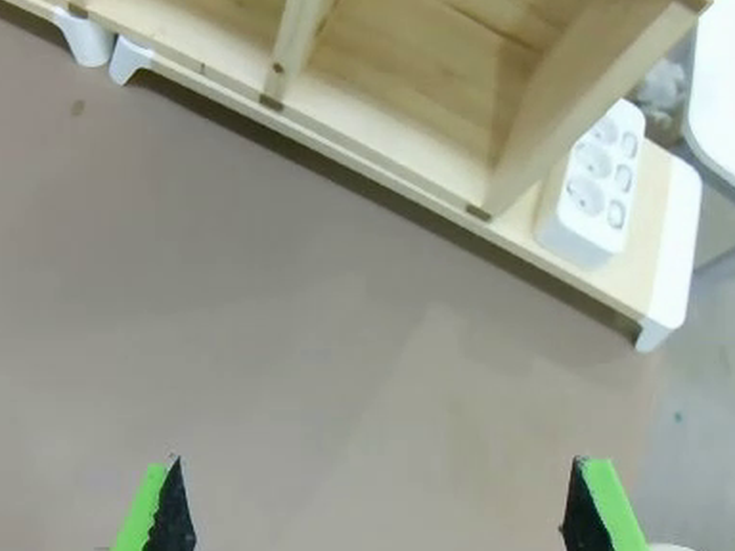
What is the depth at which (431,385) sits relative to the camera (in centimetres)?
55.6

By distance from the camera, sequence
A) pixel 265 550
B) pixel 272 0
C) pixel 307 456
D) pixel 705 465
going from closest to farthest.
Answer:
pixel 265 550
pixel 307 456
pixel 272 0
pixel 705 465

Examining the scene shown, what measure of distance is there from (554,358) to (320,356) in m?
0.21

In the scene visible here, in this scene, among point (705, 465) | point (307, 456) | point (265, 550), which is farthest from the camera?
point (705, 465)

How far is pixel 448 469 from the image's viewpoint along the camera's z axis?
1.755 ft

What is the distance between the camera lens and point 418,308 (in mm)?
578

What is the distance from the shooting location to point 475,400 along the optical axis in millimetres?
563

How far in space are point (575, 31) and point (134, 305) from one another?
41.0 centimetres

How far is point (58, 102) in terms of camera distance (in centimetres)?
55.3

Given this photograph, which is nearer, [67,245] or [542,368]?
[67,245]

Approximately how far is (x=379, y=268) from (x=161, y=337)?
0.19 m

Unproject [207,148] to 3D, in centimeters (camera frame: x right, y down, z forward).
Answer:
(-13.6, -10.9, 57.7)

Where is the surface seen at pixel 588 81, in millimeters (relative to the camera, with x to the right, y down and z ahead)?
(141, -124, 417)

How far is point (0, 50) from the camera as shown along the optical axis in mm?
556

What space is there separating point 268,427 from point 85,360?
5.79 inches

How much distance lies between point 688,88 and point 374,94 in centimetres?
51.6

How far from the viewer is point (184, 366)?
0.51m

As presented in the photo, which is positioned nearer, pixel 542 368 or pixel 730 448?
pixel 542 368

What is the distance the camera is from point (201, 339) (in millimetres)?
517

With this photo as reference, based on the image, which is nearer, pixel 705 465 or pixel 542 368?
pixel 542 368

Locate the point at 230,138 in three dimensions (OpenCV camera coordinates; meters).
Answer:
(-0.118, -0.119, 0.586)

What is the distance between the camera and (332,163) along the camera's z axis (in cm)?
60.3

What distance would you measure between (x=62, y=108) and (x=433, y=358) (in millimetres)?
385
